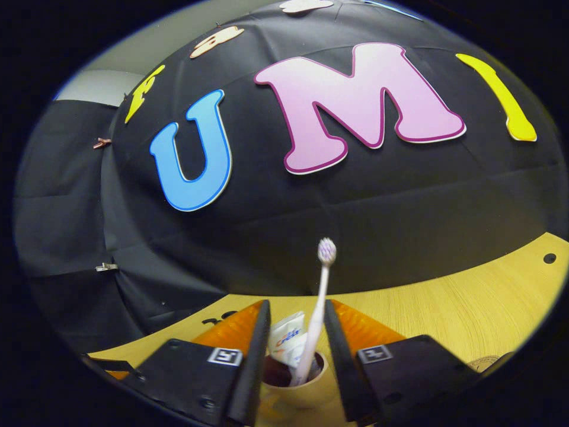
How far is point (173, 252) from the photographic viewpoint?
552mm

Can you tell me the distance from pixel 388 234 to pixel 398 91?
0.316 meters

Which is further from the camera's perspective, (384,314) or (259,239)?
(259,239)

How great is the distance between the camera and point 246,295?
0.513 meters

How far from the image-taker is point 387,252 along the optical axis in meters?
0.323

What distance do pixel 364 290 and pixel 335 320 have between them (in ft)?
1.103

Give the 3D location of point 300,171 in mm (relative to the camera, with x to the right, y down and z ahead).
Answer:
(29, -88, 344)

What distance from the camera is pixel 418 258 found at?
0.981 ft

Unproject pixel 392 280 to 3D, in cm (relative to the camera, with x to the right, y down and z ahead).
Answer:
(23.3, 16.4, 34.0)

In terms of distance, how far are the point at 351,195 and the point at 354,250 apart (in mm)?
124

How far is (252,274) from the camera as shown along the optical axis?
466mm

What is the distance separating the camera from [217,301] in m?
0.519

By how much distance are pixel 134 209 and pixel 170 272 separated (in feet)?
1.046

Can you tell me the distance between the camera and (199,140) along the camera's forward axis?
0.414 meters

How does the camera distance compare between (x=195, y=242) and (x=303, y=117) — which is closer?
(x=303, y=117)

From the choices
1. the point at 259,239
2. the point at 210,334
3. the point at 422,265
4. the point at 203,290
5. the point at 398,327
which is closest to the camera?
the point at 210,334

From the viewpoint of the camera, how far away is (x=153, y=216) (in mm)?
545

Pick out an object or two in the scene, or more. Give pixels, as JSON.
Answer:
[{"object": "cup", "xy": [299, 389]}, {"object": "toothpaste", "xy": [285, 343]}, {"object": "toothbrush", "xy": [319, 308]}]
